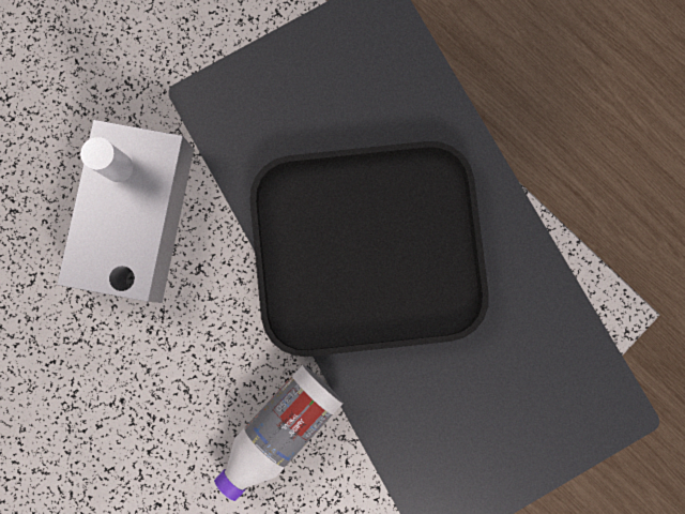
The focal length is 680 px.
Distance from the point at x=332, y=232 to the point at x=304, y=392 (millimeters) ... 172 mm
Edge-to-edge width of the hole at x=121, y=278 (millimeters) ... 25 mm
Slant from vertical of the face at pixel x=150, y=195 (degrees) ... 90 deg
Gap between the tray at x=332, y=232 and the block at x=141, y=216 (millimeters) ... 73 mm
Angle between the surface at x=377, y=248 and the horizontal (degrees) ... 0 deg
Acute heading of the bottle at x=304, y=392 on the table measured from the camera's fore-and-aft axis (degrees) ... 42 deg
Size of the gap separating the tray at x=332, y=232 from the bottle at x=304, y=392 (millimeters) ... 8 mm
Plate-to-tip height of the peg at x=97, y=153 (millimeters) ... 58 mm
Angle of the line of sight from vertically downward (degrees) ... 5 deg
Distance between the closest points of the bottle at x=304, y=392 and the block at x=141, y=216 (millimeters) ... 153 mm
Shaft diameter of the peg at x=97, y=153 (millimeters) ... 30 mm
